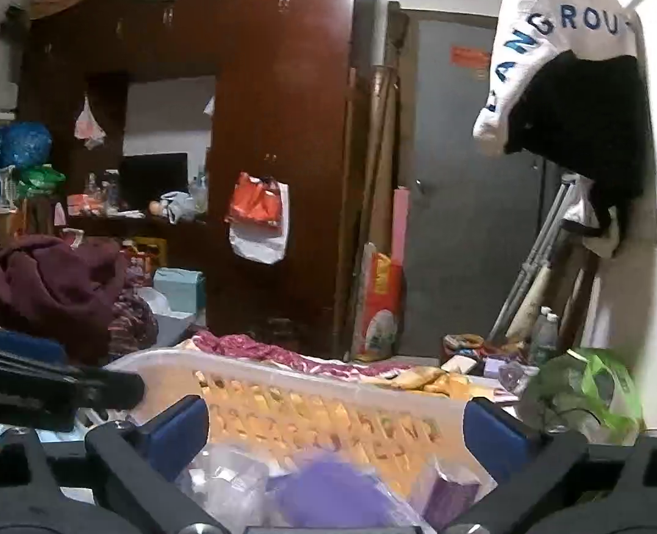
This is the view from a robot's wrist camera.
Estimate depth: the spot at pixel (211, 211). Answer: 101.7 inches
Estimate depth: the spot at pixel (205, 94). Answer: 116.5 inches
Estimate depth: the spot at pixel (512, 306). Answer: 68.9 inches
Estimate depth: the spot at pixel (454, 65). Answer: 95.7 inches
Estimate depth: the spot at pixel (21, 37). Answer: 118.0 inches
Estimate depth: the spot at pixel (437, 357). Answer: 104.1 inches
